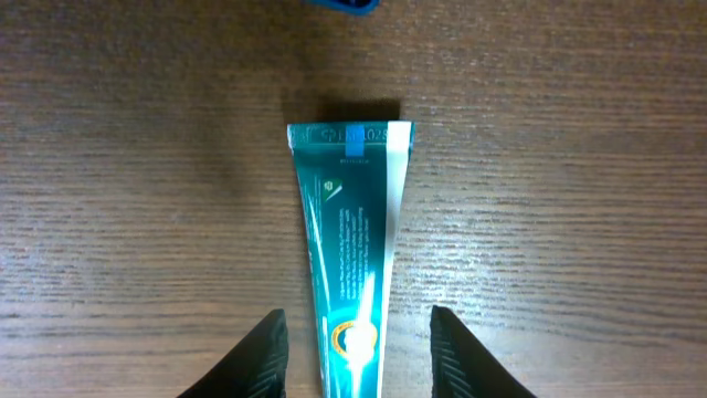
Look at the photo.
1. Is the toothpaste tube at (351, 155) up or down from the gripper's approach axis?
Go up.
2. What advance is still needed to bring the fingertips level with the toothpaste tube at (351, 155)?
The toothpaste tube at (351, 155): 2.2 centimetres.
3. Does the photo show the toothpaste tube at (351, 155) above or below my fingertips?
The toothpaste tube at (351, 155) appears above the fingertips in the photo.
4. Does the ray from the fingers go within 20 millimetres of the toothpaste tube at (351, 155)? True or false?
false
